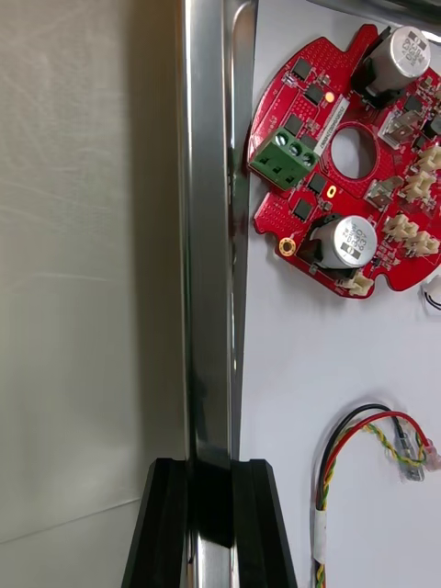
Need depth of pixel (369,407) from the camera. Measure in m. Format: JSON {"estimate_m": 0.180}
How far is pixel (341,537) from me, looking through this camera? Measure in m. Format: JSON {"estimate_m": 0.183}
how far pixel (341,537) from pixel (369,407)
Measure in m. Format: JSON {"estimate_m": 0.069}
